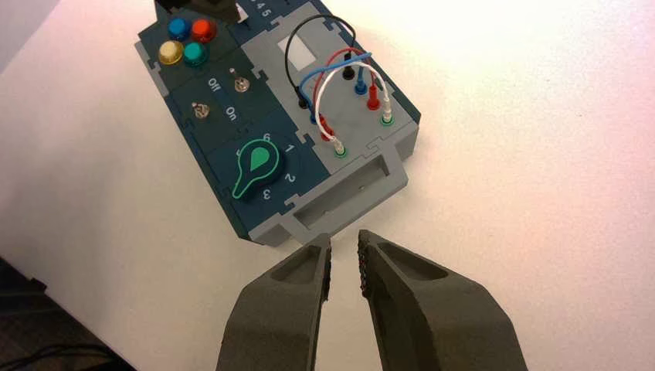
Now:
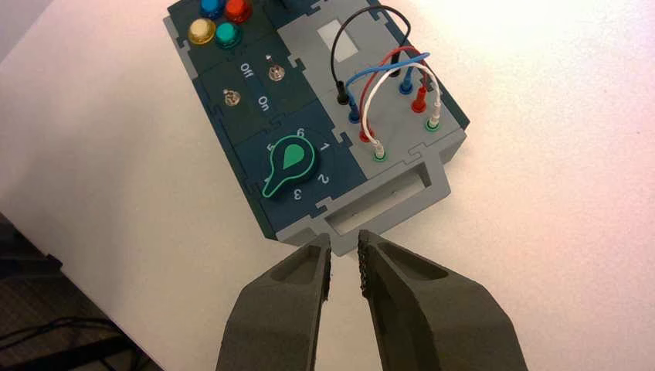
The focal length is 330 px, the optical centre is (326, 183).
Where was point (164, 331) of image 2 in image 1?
[150, 342]
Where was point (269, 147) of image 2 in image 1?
[238, 152]
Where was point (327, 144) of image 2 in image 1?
[291, 145]
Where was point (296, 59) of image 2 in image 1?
[260, 71]
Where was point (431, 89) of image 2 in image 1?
[380, 86]
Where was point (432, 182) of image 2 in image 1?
[390, 172]
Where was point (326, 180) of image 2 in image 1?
[292, 179]
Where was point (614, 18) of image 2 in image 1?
[549, 15]
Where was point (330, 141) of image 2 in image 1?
[294, 143]
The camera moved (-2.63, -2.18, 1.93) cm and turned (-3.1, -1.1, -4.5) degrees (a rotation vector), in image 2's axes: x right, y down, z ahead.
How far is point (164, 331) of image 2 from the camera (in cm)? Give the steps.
In image 1: (150, 342)
Lens distortion: small
Corrected for the turn = (150, 342) rotated by (3.1, 1.1, 4.5) degrees = (151, 306)
Disparity in y = 306 - 331 = -25 px
Pixels from centre = 306 - 183 = 123 px
Depth = (focal length × move down - pixels from centre × move ahead) / disparity = (330 × (-2.18) - 123 × 1.93) / (-25) = (-719.4 - 237.39) / (-25) = -956.79 / (-25) = 38.3 cm
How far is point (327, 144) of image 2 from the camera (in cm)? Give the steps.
In image 1: (291, 145)
Lens distortion: small
Corrected for the turn = (291, 145) rotated by (3.1, 1.1, 4.5) degrees = (301, 124)
Disparity in x = 301 - 327 = -26 px
Pixels from centre = 301 - 326 = -25 px
Depth = (focal length × move right - pixels from centre × move ahead) / disparity = (330 × (-2.63) - (-25) × 1.93) / (-26) = (-867.9 - (-48.25)) / (-26) = -819.65 / (-26) = 31.5 cm
